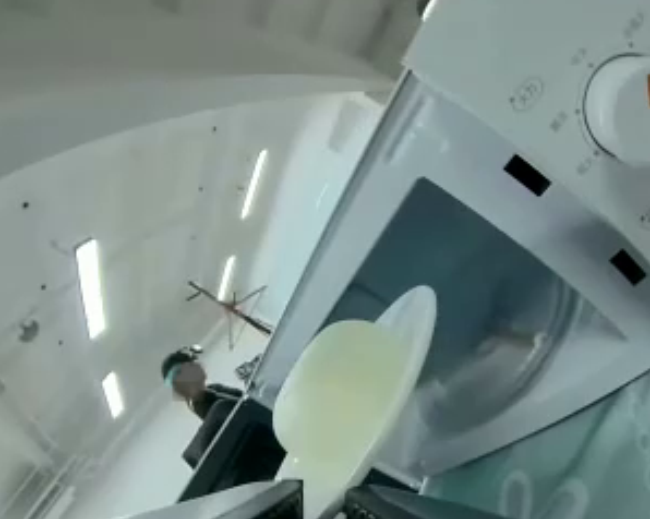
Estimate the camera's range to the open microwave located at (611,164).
~10.5 cm

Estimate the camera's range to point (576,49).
~9.4 cm

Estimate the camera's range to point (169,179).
~396.7 cm

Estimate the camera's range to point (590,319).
~20.5 cm

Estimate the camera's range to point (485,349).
~32.5 cm

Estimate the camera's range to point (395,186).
~17.6 cm

